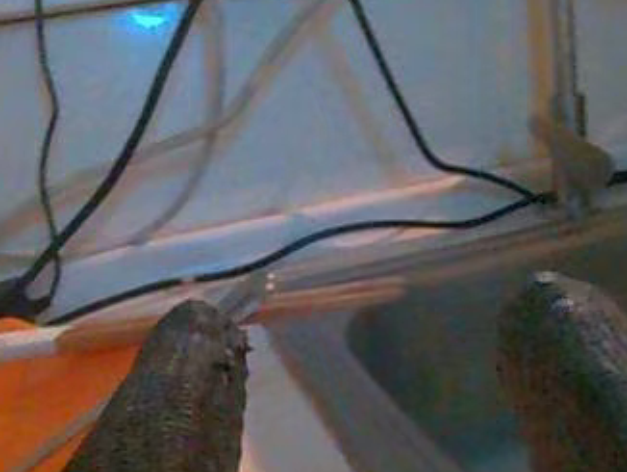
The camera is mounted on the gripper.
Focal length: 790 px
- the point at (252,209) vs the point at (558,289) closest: point at (558,289)
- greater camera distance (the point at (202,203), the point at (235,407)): point at (202,203)
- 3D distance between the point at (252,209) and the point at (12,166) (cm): 16.2
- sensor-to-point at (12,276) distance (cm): 51.0
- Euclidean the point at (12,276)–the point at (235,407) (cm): 46.1
